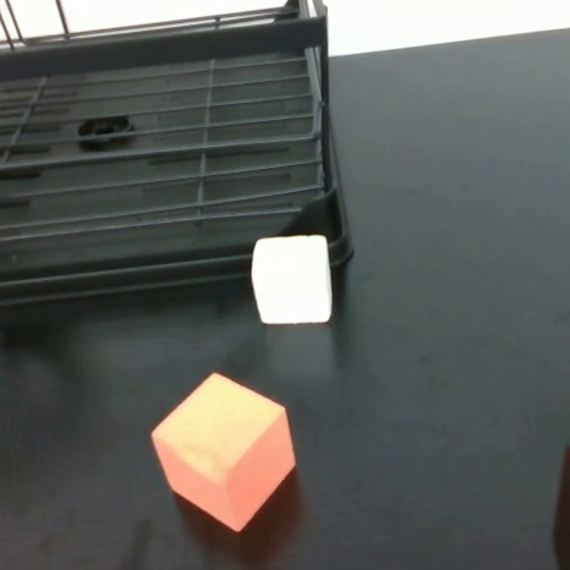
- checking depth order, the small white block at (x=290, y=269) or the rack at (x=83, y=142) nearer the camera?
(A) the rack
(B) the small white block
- (B) the small white block
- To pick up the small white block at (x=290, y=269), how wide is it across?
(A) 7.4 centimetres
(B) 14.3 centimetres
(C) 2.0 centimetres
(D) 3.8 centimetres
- (D) 3.8 centimetres
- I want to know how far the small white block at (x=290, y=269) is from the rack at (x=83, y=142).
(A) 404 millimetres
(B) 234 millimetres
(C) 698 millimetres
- (B) 234 millimetres
